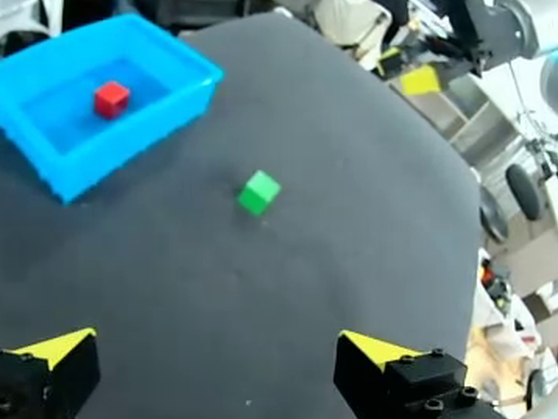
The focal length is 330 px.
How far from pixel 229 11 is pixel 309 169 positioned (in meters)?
1.21

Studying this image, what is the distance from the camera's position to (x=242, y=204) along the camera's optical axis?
360mm

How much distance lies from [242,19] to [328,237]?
1.712 ft

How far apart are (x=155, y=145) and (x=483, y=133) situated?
2949mm

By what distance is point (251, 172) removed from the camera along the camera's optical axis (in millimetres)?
393

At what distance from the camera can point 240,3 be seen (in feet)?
4.21

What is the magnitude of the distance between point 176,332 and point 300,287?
139 millimetres

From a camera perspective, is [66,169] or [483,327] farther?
[483,327]

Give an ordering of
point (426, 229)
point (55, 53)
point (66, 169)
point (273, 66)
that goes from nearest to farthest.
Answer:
point (66, 169)
point (55, 53)
point (426, 229)
point (273, 66)

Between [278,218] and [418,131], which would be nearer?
[278,218]

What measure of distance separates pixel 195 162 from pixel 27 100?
22.1 cm

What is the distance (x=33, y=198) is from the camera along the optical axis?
0.25 meters

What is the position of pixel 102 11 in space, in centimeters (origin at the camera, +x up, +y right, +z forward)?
(113.8, -93.4, 140.8)

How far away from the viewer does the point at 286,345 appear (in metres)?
0.30

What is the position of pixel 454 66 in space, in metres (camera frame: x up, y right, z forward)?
(0.144, 0.187, 0.282)

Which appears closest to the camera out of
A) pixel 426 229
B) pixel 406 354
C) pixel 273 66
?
pixel 406 354

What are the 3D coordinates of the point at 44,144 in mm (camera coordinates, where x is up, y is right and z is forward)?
(54, -183, 209)

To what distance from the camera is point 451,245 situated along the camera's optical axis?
539mm

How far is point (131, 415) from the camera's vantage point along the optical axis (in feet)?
0.66

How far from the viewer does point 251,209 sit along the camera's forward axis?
14.11 inches

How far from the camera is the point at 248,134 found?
16.86 inches

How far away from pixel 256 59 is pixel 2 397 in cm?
59.6

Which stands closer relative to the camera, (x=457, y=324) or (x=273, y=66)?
(x=457, y=324)
